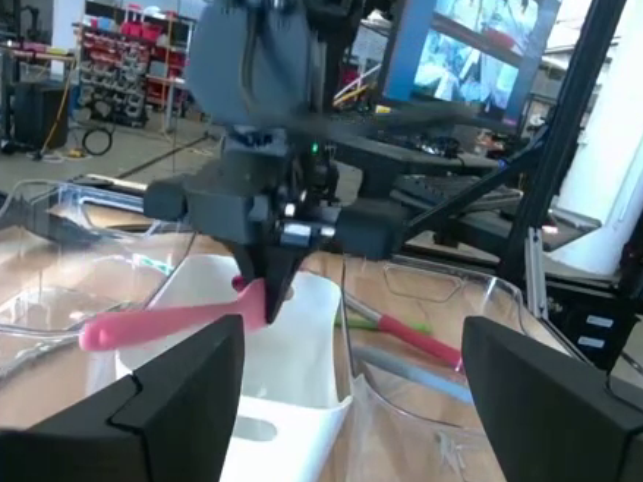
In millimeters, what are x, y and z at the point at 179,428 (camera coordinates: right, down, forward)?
(-21, 27, 67)

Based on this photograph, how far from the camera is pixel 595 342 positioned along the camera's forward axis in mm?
997

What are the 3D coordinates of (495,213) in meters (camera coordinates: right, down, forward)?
(0.305, -0.049, 0.839)

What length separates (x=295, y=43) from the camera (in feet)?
0.770

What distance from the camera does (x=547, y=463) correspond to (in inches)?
2.97

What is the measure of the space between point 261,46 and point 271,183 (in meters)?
0.069

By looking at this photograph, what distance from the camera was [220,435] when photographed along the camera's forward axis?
87 millimetres

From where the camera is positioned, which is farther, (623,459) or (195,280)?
(195,280)

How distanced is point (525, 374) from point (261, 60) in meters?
0.201

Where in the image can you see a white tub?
(264,368)

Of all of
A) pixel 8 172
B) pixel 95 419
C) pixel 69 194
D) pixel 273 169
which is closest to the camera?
pixel 95 419

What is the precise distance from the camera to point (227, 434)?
0.300 feet

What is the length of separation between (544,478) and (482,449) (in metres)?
0.313

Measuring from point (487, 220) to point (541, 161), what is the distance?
0.139 meters

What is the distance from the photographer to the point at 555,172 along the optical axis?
72.9 centimetres

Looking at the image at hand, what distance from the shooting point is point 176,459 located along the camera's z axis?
67 millimetres

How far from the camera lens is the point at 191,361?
7.9 cm

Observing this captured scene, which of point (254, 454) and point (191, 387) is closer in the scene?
point (191, 387)
